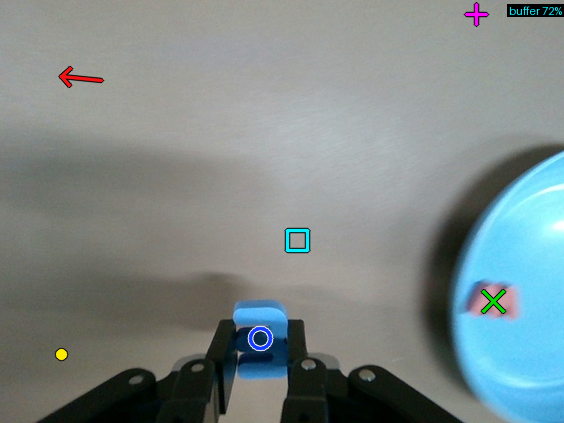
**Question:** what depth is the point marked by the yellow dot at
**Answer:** approx. 18.9 cm

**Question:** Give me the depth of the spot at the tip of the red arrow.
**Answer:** approx. 16.8 cm

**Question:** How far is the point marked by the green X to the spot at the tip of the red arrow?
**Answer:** approx. 28.6 cm

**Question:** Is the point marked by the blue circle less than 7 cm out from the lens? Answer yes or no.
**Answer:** no

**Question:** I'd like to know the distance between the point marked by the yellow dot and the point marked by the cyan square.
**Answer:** approx. 14.8 cm

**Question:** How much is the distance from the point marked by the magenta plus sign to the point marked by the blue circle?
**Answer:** approx. 21.9 cm

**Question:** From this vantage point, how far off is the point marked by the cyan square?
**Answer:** approx. 20.3 cm

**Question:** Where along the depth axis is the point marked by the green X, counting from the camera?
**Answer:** approx. 22.5 cm

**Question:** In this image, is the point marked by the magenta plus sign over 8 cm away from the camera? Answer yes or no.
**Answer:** yes

